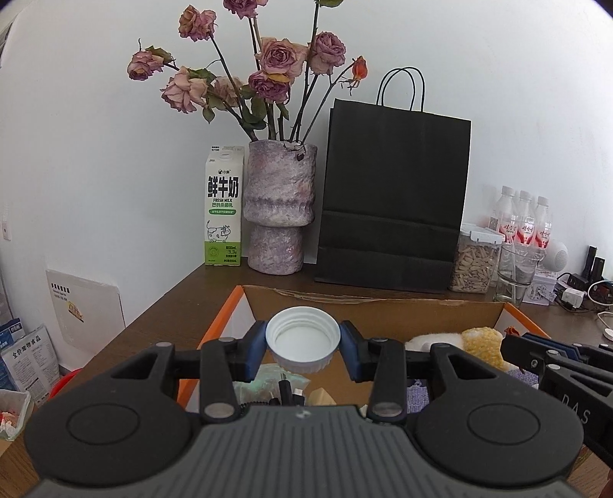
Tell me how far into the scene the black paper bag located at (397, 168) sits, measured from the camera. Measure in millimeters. roughly 458 millimeters
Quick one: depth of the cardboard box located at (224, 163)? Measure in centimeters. roughly 49.8 centimeters
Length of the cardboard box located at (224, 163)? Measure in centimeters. roughly 23.2 centimeters
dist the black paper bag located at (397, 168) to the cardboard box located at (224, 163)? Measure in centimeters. roughly 31.0 centimeters
